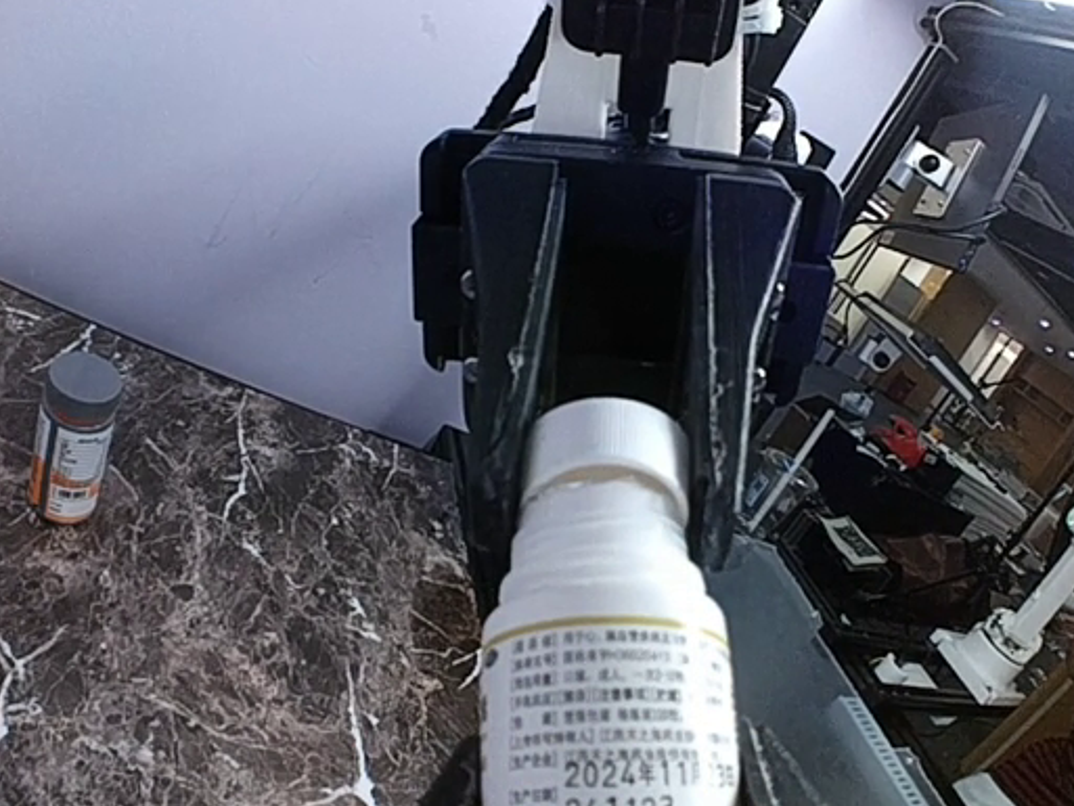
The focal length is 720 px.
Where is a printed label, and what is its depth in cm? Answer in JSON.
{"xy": [608, 714], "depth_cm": 7.4}
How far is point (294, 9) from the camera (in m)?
0.57
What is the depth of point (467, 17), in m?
0.62
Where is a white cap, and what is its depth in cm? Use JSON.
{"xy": [603, 432], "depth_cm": 10.2}
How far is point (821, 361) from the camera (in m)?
0.94
